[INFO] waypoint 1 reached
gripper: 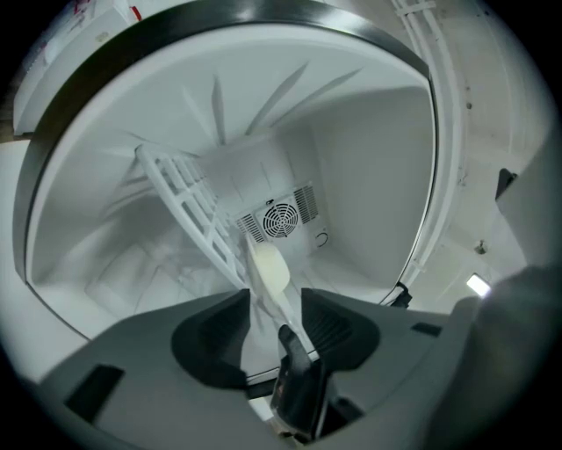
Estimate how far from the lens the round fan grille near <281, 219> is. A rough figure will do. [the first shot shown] 11 inches
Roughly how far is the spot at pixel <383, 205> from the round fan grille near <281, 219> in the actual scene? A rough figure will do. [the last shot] 8 inches
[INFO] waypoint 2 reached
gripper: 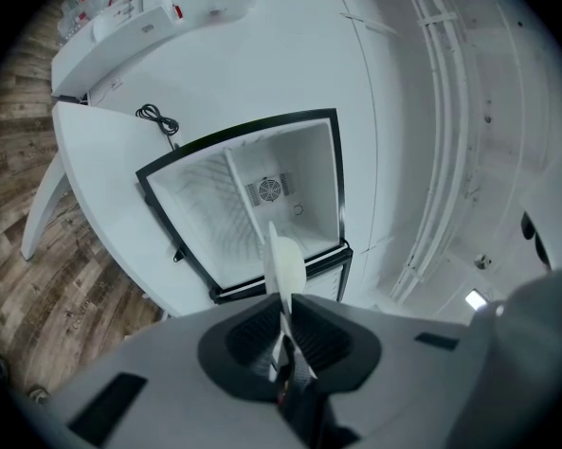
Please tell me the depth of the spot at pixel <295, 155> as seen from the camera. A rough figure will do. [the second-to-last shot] 9 inches
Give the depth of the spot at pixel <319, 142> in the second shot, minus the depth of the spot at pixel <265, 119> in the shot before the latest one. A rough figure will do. 9 inches
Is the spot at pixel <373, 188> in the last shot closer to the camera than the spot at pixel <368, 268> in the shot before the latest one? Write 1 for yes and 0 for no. 0
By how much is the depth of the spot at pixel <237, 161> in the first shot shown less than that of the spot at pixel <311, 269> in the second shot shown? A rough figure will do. 8 inches
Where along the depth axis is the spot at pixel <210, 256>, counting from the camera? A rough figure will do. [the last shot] 16 inches
